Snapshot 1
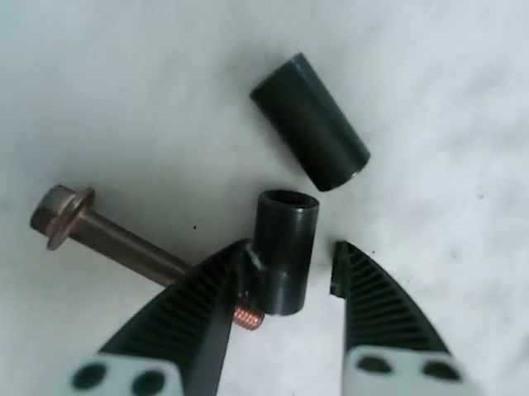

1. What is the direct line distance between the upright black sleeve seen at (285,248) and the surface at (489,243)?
About 70 mm apart.
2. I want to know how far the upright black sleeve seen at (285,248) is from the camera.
Estimated at 112 mm.
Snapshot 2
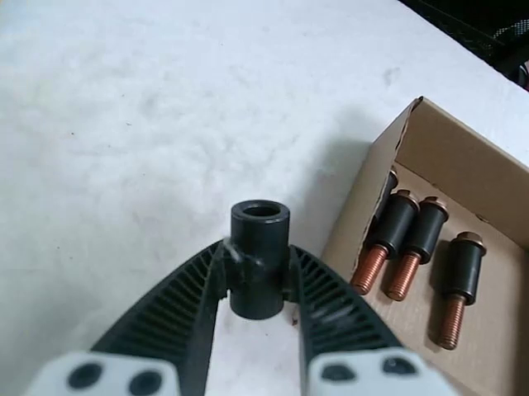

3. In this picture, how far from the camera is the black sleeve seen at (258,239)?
The black sleeve seen at (258,239) sits about 122 mm away.
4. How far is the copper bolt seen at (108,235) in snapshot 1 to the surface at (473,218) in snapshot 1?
My estimate is 116 mm.
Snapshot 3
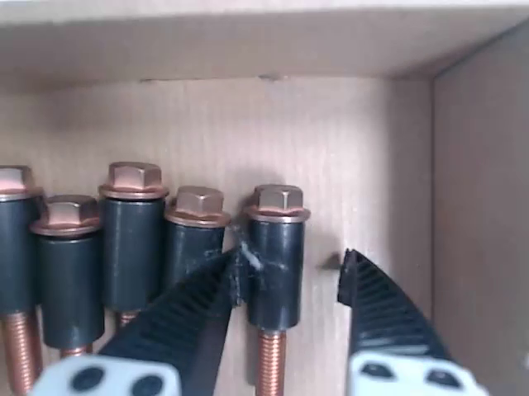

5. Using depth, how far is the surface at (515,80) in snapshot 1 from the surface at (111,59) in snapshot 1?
They're about 119 mm apart.
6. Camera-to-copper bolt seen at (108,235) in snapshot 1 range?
Estimated at 112 mm.
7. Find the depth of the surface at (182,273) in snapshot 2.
Its depth is about 113 mm.
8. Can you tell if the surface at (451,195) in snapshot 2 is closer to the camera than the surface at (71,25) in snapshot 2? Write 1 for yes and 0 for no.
0
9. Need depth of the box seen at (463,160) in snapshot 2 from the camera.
The camera is 230 mm from the box seen at (463,160) in snapshot 2.
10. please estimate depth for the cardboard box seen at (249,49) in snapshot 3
It's 93 mm away.
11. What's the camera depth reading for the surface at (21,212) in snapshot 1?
I'd say 120 mm.
